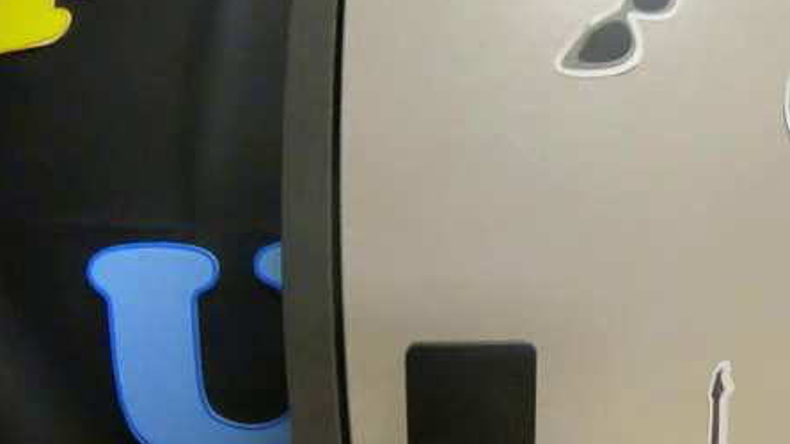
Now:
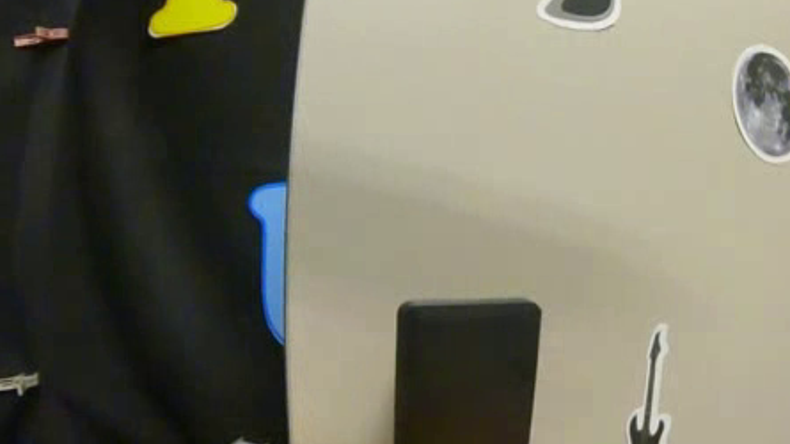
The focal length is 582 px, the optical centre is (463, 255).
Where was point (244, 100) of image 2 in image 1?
[85, 137]
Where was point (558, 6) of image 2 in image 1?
moved
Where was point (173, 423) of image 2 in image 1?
out of view
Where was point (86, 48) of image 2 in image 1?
out of view
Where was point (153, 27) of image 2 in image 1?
out of view
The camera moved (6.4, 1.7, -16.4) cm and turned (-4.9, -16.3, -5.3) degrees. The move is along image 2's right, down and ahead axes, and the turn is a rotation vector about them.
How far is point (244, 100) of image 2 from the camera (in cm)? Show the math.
Match in image 1: (85, 137)
Lens distortion: too large to triangulate
Estimated depth ≈ 77.5 cm
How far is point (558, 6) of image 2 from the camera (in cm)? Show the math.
Match in image 1: it moved, so can't triangulate
Estimated depth ≈ 14.6 cm
